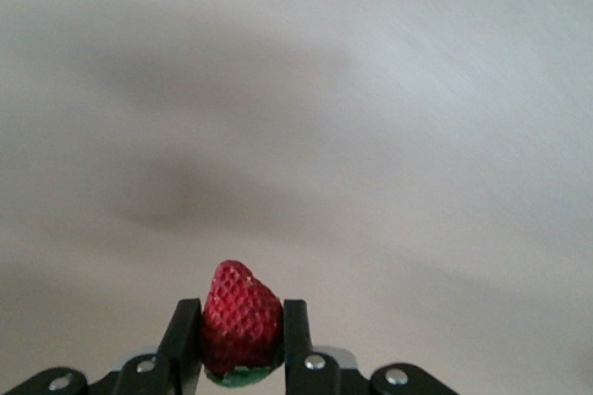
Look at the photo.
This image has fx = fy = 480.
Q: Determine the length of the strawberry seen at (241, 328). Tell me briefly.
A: I make the strawberry seen at (241, 328) about 3.5 cm.
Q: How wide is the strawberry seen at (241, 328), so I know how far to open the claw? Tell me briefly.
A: I'd estimate 2.4 cm.
